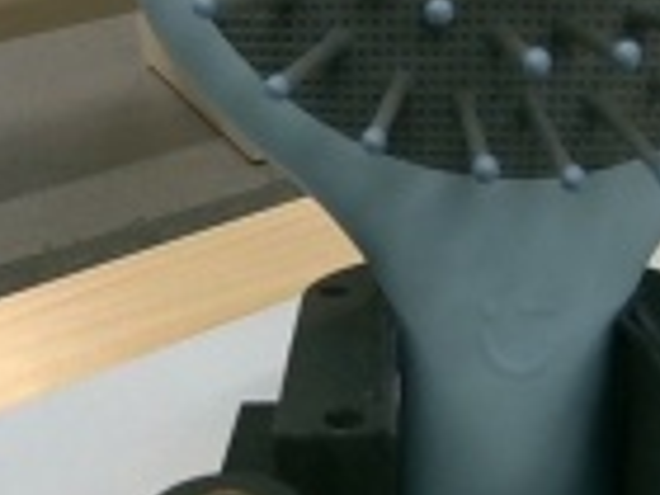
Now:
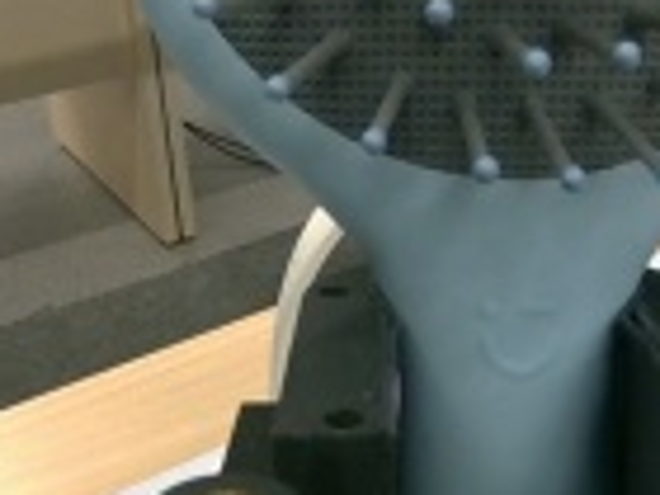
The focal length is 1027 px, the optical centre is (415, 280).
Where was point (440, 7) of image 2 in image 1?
moved
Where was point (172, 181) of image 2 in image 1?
hidden
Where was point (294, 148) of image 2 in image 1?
on the gripper
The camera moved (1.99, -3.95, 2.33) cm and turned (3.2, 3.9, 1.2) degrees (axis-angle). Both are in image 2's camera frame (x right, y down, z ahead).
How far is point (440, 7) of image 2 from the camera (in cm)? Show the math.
In image 1: it moved, so can't triangulate
Depth by eye ≈ 8.1 cm
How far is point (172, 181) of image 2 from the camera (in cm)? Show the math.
In image 1: hidden, so can't triangulate
Depth by eye ≈ 180.5 cm
